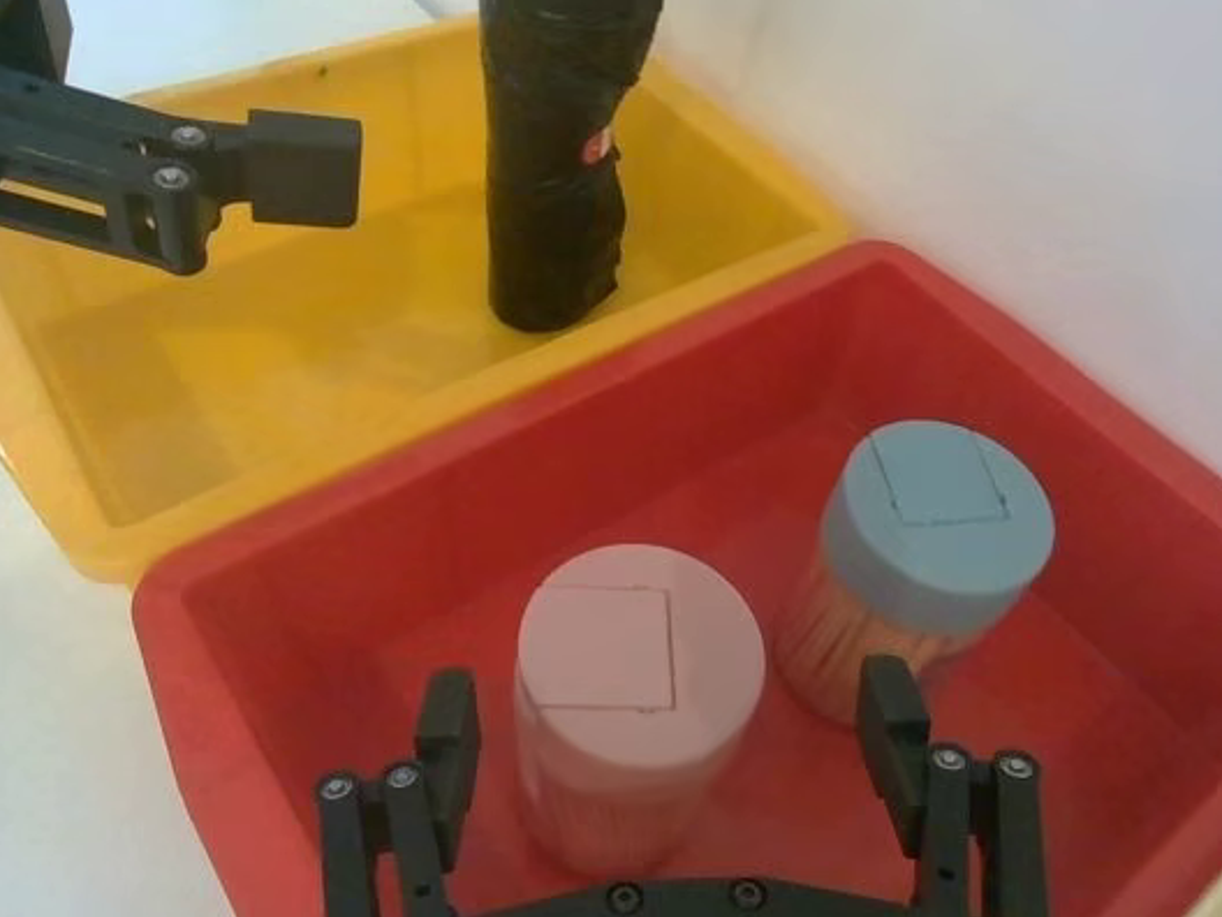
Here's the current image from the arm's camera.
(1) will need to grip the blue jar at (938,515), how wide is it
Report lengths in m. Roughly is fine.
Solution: 0.04 metres
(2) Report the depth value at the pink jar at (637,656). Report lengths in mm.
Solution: 174 millimetres
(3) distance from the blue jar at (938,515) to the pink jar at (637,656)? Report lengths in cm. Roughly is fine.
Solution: 8 centimetres
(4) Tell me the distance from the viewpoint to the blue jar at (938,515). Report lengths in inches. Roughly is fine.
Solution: 8 inches
